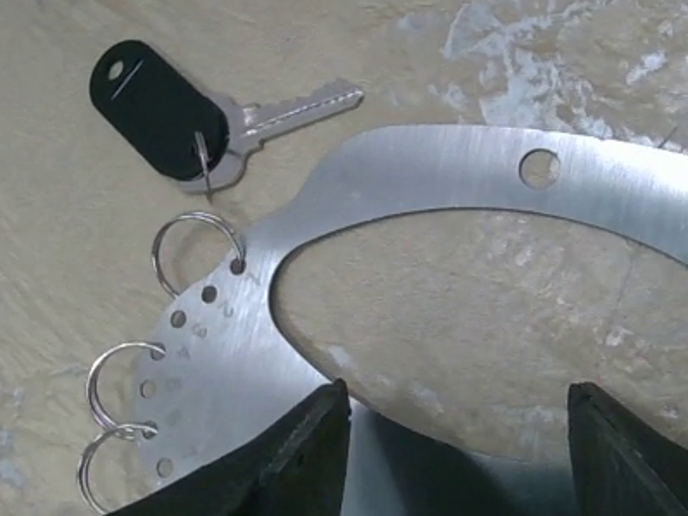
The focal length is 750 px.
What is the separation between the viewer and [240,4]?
0.655 feet

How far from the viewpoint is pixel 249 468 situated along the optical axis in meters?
0.102

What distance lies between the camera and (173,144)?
19.8cm

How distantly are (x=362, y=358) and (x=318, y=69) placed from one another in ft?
0.234

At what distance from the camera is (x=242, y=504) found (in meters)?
0.088

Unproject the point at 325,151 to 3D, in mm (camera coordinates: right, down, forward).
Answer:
(-4, -26, 183)

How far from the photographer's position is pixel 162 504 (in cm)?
9.1

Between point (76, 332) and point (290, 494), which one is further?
point (76, 332)

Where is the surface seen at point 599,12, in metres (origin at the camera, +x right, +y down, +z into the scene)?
(0.056, -0.054, 0.158)

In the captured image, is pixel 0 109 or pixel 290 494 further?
pixel 0 109

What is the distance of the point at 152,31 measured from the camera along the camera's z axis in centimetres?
21.1

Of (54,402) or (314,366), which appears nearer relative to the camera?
(314,366)

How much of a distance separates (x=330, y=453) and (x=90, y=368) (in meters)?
0.099

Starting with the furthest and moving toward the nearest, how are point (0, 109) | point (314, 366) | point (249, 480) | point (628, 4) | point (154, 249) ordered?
point (0, 109), point (154, 249), point (314, 366), point (628, 4), point (249, 480)

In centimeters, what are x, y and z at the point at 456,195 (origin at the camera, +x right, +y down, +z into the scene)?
(2.5, -1.4, 16.7)

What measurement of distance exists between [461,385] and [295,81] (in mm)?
85

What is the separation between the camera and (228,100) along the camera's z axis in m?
0.196

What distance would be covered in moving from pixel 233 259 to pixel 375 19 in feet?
0.222

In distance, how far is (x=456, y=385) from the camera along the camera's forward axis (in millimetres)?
161

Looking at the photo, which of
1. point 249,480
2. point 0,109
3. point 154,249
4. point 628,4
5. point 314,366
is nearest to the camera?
point 249,480

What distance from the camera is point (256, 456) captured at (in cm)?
10.8

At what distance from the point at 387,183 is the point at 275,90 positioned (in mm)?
40

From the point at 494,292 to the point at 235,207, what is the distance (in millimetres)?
69
